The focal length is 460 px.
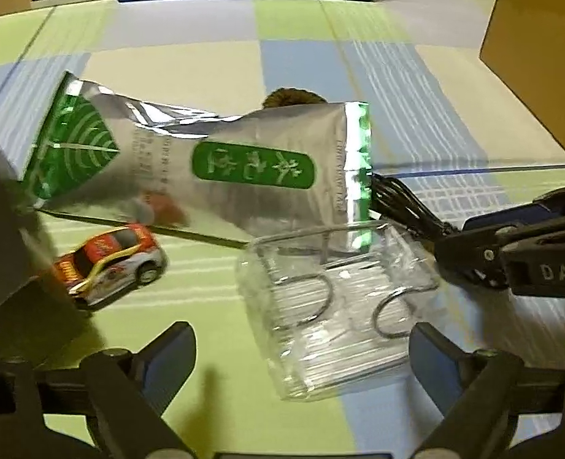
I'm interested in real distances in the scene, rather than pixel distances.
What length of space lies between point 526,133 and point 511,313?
178mm

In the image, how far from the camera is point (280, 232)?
22.5 cm

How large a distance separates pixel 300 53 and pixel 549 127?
21.8cm

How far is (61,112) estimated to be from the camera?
23.5 cm

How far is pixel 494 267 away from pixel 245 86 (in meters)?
0.220

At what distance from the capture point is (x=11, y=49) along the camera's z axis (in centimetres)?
34.9

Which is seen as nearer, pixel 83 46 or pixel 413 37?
pixel 83 46

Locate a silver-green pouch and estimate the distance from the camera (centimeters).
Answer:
(249,174), 22.0 centimeters

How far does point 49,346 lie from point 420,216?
19.2cm

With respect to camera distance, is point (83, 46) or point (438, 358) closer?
point (438, 358)

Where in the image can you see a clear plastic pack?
(335,309)

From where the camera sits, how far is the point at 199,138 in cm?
21.6

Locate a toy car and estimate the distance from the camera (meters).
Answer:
(111,263), 0.199 meters

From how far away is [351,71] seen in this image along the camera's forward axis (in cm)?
35.0

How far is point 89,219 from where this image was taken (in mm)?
239

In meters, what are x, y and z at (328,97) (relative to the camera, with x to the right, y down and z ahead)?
(0.033, -0.096, 0.323)

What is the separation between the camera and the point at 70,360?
7.19 inches

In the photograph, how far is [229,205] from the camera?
0.221m

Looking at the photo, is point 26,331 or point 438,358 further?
point 26,331

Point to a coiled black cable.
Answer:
(397, 199)

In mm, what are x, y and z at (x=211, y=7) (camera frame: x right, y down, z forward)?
(-73, -219, 413)
